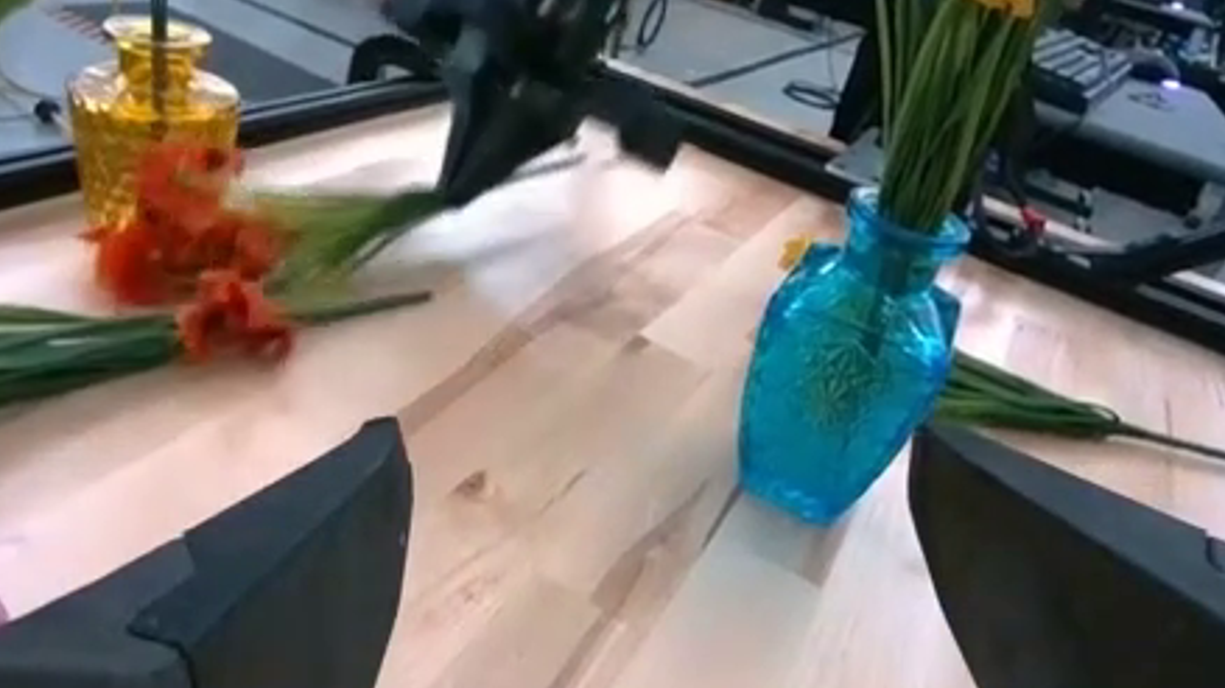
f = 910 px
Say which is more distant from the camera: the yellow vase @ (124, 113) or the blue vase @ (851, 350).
yellow vase

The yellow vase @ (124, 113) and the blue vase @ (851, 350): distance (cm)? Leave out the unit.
31.7

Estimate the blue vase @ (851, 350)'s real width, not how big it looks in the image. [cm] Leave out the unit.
7.0

